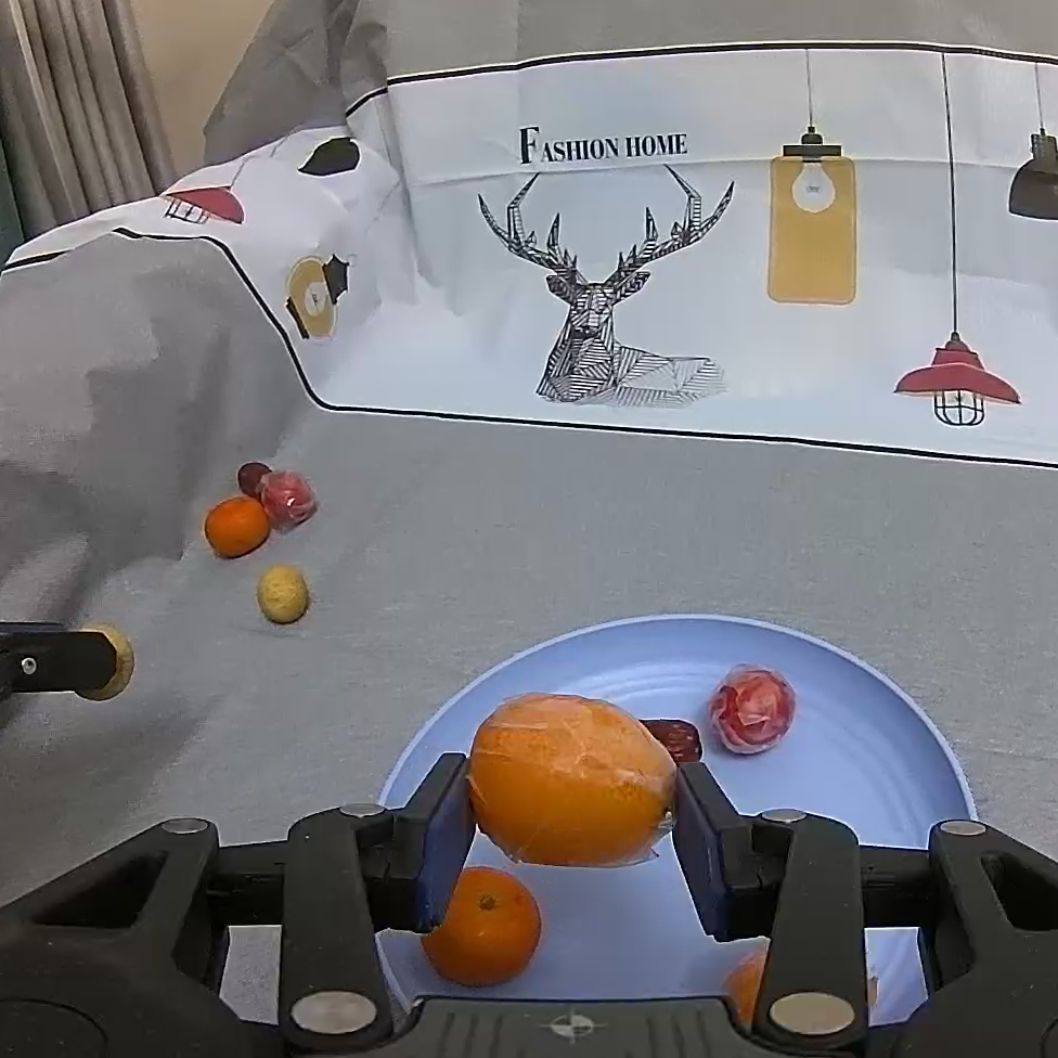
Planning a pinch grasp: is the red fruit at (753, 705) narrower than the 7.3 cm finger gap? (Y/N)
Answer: Y
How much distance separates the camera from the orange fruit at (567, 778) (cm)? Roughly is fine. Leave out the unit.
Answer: 13
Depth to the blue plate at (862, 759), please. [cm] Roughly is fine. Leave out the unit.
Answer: 28
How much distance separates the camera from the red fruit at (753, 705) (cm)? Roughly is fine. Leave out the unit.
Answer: 27
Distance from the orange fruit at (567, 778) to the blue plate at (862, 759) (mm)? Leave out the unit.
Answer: 186
